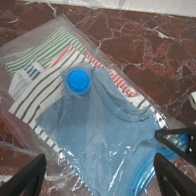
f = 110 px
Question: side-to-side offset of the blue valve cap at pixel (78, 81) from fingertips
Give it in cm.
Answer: 4.4 centimeters left

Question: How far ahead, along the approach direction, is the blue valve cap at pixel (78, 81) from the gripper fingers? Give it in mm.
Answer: 169 millimeters

